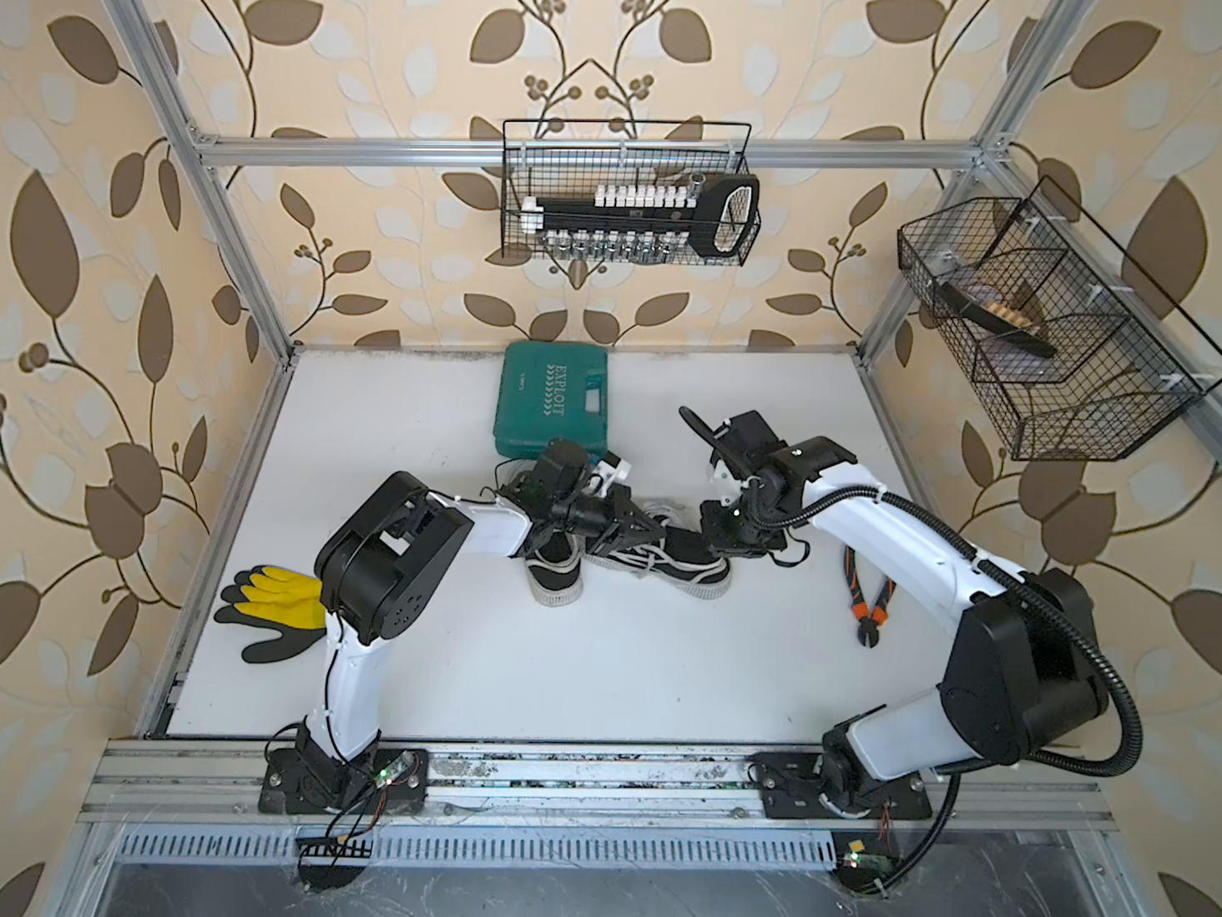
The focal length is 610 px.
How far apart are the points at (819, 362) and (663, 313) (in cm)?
32.7
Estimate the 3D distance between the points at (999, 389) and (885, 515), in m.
0.260
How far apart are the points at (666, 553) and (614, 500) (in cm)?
11.3
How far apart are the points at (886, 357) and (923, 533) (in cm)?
83.7
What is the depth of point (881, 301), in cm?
117.8
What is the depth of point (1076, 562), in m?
0.797
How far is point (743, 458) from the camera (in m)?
0.706
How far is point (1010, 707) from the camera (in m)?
0.429
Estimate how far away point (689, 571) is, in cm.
86.2
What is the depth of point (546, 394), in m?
1.091
